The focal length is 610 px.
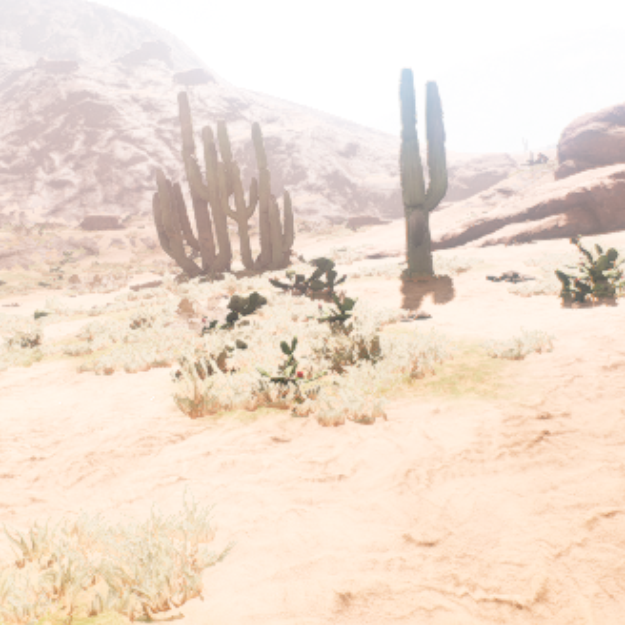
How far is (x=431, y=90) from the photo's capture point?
1027 cm

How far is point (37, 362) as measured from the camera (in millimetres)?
7290

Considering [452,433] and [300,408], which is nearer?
[452,433]

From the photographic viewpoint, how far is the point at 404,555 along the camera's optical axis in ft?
7.88

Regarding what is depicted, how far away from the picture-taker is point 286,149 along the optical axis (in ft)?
164

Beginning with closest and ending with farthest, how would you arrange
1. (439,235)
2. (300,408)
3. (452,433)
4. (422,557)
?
1. (422,557)
2. (452,433)
3. (300,408)
4. (439,235)

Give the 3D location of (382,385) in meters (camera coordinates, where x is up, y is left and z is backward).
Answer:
(-0.52, -0.47, -4.58)

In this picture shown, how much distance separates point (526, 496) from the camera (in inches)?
111

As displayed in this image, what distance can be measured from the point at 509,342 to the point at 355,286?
17.6 feet

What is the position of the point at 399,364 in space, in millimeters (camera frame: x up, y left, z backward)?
(-395, -649, -4982)

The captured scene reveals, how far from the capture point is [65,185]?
45.8 meters

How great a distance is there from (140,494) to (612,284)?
6.15m

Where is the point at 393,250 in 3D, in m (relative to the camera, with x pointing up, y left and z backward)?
(1.66, -2.00, -16.16)

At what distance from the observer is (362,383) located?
4.52 m

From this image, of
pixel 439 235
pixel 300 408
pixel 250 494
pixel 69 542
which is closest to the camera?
pixel 69 542

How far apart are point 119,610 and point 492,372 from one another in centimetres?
330

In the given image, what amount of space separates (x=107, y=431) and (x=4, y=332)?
21.0 ft

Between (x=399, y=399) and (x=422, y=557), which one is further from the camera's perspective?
(x=399, y=399)

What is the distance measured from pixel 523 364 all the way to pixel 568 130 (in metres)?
20.3

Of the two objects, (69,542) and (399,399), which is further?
(399,399)

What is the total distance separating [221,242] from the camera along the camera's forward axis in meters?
17.7

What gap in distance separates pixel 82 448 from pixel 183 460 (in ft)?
2.86

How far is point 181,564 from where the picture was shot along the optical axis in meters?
2.27
